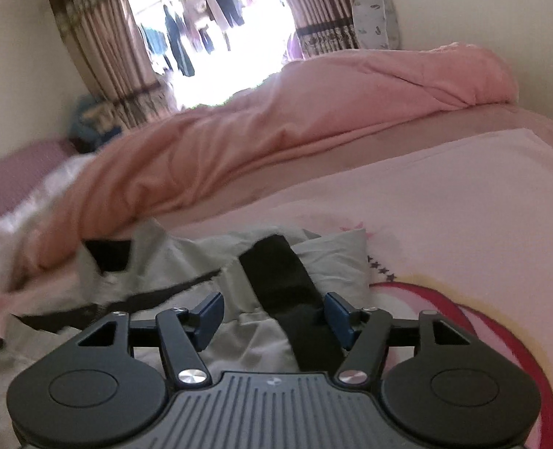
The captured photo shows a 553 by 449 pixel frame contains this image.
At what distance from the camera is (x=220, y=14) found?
1.971 meters

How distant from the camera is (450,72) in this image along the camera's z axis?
0.408 metres

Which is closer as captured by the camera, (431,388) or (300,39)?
(431,388)

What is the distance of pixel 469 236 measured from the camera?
0.635 feet

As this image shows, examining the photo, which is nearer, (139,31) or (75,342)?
(75,342)

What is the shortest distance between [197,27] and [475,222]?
2859mm

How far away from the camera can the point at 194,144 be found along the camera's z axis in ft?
1.693

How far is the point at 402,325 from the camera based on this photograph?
0.081 metres

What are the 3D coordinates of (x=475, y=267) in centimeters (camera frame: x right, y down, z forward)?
(15.3, 3.1, 16.8)

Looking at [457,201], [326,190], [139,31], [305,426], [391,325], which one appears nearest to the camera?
[305,426]

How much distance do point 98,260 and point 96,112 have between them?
221.0 cm

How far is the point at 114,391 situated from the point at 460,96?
0.626 metres

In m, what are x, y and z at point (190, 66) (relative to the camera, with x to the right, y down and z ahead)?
(-0.910, -1.692, 2.461)

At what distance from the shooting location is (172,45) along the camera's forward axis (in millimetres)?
2260

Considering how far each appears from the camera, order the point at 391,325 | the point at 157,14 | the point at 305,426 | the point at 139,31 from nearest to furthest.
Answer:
1. the point at 305,426
2. the point at 391,325
3. the point at 139,31
4. the point at 157,14

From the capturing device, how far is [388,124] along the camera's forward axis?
44.9 cm

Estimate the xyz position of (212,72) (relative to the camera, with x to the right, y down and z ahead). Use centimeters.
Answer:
(-67.8, -162.5, 254.9)

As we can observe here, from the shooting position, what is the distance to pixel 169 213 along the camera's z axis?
49.1 cm

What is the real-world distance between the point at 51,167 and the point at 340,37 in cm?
223.6

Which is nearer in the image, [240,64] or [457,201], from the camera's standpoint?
[457,201]

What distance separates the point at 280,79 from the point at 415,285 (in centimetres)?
52.6

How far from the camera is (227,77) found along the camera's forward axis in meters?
2.508

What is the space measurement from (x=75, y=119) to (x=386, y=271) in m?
2.634
